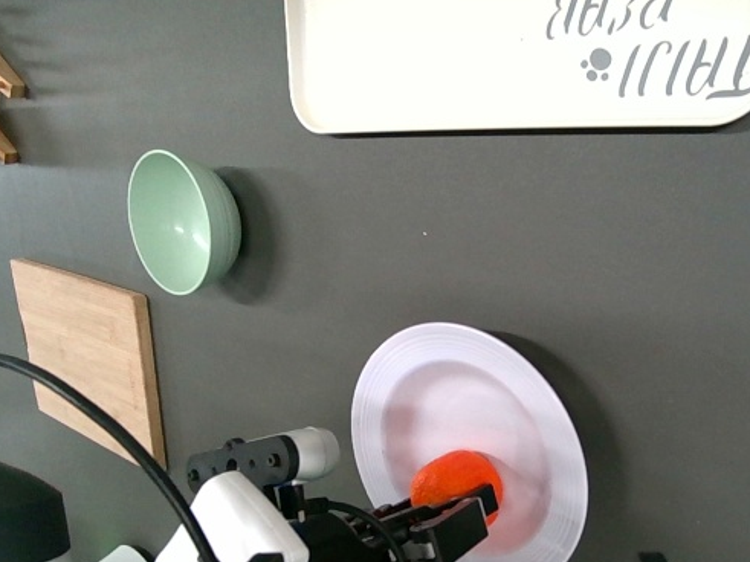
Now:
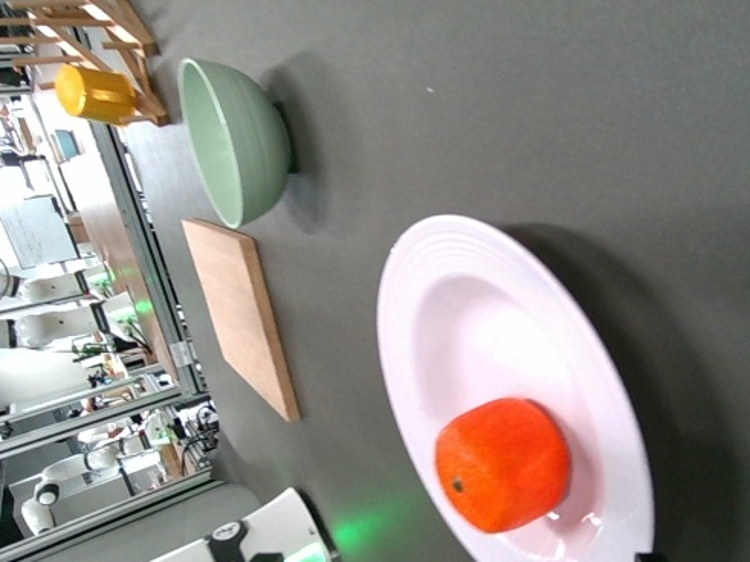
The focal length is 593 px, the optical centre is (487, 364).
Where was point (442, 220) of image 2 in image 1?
[442, 325]
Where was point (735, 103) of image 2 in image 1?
[637, 294]
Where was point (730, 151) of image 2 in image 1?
[632, 316]
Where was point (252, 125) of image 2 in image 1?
[225, 216]
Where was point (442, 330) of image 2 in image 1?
[412, 395]
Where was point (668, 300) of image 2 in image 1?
[589, 385]
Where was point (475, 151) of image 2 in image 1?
[457, 280]
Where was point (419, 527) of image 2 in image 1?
hidden
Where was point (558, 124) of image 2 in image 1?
[527, 279]
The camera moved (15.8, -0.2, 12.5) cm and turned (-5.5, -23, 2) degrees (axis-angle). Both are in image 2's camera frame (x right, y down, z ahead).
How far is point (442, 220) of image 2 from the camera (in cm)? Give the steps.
In image 1: (442, 325)
Lens distortion: small
Corrected for the turn = (442, 325) rotated by (5.5, 23, -2) degrees = (686, 260)
Disparity in x = 686 − 442 = 244 px
Pixels from centre = 686 − 487 = 199 px
Depth = (focal length × move right − pixels from centre × move ahead) ÷ disparity = (593 × 15.8 − 199 × 12.5) ÷ 244 = (9369.4 − 2487.5) ÷ 244 = 6881.9 ÷ 244 = 28.2 cm
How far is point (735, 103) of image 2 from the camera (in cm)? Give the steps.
In image 1: (637, 294)
Lens distortion: small
Corrected for the turn = (637, 294) rotated by (5.5, 23, -2) degrees = (939, 201)
Disparity in x = 939 − 735 = 204 px
Pixels from centre = 939 − 487 = 452 px
Depth = (focal length × move right − pixels from centre × move ahead) ÷ disparity = (593 × 15.8 − 452 × 12.5) ÷ 204 = (9369.4 − 5650) ÷ 204 = 3719.4 ÷ 204 = 18.2 cm
